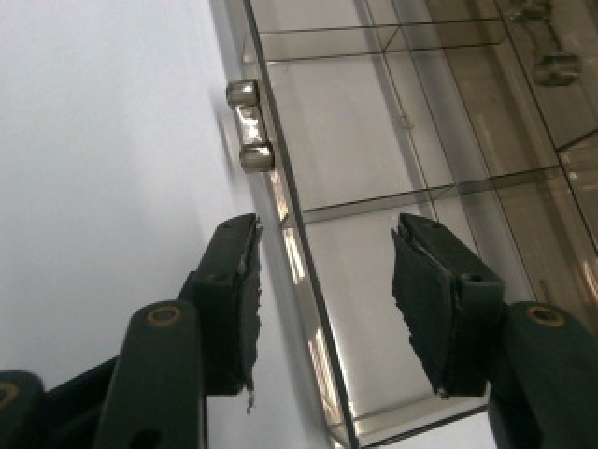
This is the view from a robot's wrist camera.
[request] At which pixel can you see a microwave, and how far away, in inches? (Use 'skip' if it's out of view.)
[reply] skip
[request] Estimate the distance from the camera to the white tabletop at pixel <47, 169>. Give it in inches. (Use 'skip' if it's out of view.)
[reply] It's 5.6 inches away.
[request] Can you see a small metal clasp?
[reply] Yes
